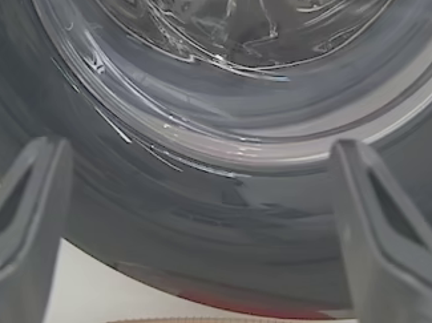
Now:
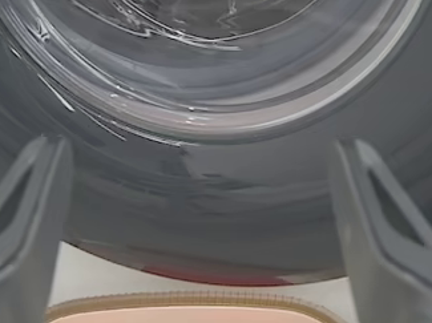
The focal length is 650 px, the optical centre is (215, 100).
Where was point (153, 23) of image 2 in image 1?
[194, 47]
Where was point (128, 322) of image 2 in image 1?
out of view
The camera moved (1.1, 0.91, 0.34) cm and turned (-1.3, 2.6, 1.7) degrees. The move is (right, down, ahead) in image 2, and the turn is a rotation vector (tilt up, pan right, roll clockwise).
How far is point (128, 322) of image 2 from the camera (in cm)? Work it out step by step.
Match in image 1: out of view, so can't triangulate
Depth by eye ≈ 51.8 cm
